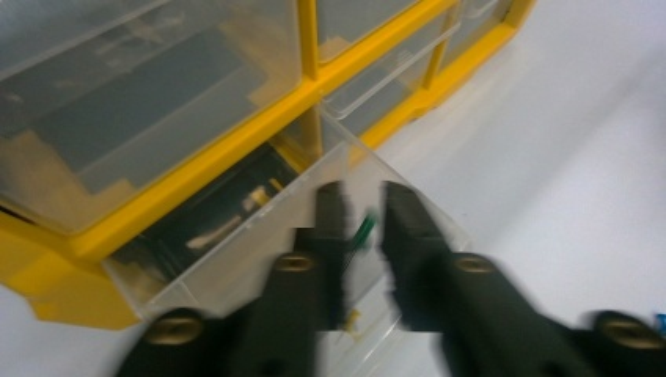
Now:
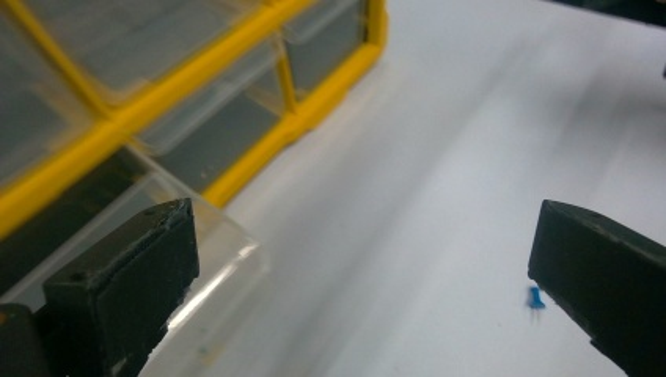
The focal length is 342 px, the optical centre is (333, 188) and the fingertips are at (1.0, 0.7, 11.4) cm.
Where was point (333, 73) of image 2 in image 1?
[467, 50]
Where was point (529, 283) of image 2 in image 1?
[656, 308]
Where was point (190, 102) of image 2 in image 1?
[373, 69]
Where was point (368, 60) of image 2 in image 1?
[502, 42]
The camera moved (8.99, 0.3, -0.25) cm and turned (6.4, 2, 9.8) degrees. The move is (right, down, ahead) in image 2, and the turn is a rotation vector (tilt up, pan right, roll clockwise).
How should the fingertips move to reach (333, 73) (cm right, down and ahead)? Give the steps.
In image 1: (467, 50)
Lens distortion: small
Corrected for the turn = (467, 50) rotated by (-6.4, -2, -9.8) degrees = (428, 75)
Shift in x = 428 - 333 = 95 px
Pixels from centre = 428 - 333 = 95 px
Depth = (focal length * move right - pixels from centre * move ahead) / shift = (342 * 8.99 - 95 * (-0.25)) / 95 = (3074.58 - (-23.75)) / 95 = 3098.33 / 95 = 32.6 cm
Right of the camera = (x - centre x) * depth / focal length = (333 - 333) * 32.6 / 342 = 0.0 cm
Down from the camera = (y - centre y) * depth / focal length = (73 - 188) * 32.6 / 342 = -11.0 cm
Offset = (right, down, depth) - fingertips = (0.0, -11.0, 32.6) - (1.0, 0.7, 11.4) = (-1.0, -11.7, 21.2) cm
Between the fingers? no
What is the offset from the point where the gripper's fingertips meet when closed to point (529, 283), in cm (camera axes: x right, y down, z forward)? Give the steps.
In image 1: (656, 308)
Lens distortion: small
Corrected for the turn = (656, 308) rotated by (-6.4, -2, -9.8) degrees = (664, 291)
Shift in x = 664 - 529 = 135 px
Pixels from centre = 664 - 333 = 331 px
Depth = (focal length * move right - pixels from centre * move ahead) / shift = (342 * 8.99 - 331 * (-0.25)) / 135 = (3074.58 - (-82.75)) / 135 = 3157.33 / 135 = 23.4 cm
Right of the camera ~ 13.6 cm
Down from the camera ~ 6.5 cm
Offset = (right, down, depth) - fingertips = (13.6, 6.5, 23.4) - (1.0, 0.7, 11.4) = (12.6, 5.8, 12.0) cm
Between the fingers? no
